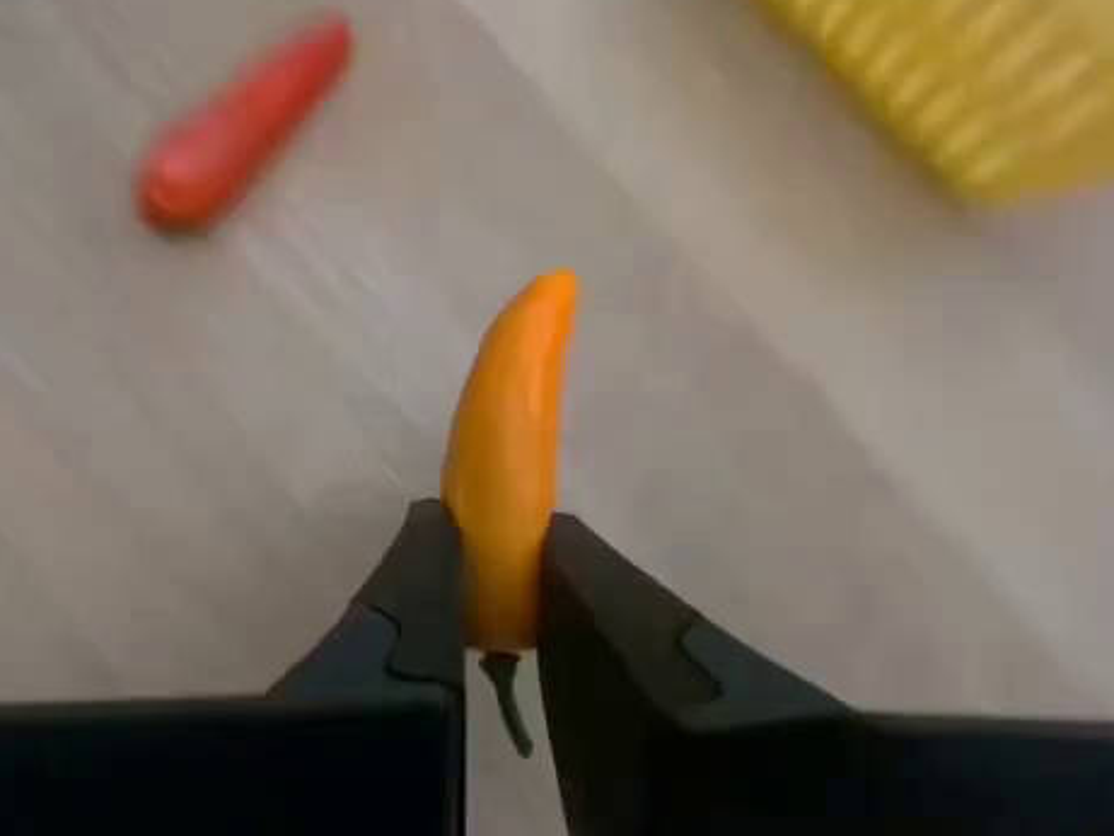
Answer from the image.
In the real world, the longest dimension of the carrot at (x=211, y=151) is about 6 centimetres.
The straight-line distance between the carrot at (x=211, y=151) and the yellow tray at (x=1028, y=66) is 14 centimetres.
